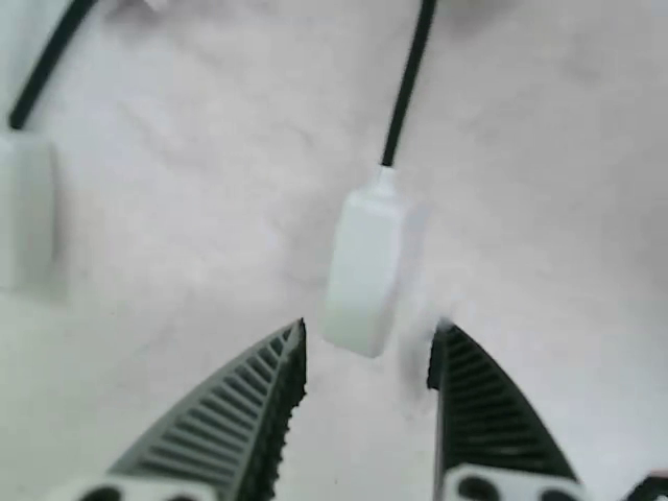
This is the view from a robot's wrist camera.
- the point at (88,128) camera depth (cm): 14.5
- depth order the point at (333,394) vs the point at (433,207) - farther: point at (333,394)
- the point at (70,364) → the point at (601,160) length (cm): 19.6
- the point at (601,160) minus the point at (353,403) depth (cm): -4.0
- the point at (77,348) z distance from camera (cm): 17.6
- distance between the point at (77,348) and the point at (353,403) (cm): 10.5
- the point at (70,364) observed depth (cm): 17.9
